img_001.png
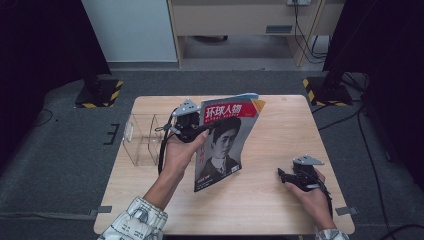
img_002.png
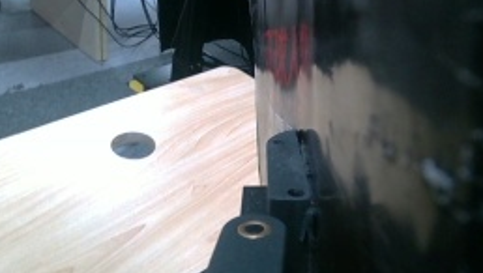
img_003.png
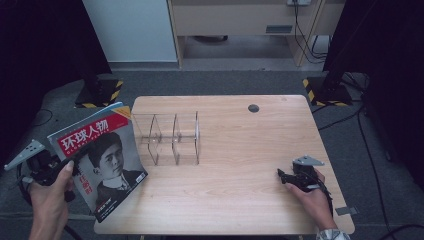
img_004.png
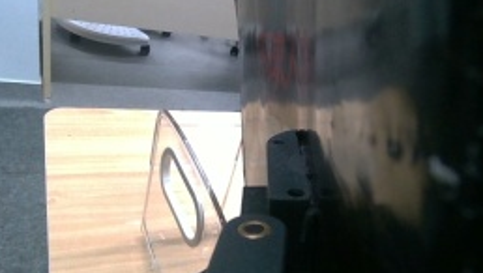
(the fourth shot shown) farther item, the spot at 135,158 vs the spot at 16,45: spot at 16,45
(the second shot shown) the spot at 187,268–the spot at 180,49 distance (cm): 129.9
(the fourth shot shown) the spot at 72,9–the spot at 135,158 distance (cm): 120.1
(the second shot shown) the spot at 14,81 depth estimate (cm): 151.6
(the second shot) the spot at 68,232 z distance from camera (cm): 37.2
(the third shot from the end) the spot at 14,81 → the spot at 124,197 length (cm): 132.9
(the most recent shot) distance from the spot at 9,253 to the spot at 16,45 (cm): 77.9
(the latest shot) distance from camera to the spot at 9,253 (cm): 104.2
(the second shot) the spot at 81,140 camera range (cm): 47.0
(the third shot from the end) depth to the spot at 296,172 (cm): 9.6
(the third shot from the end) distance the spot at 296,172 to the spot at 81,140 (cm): 42.0
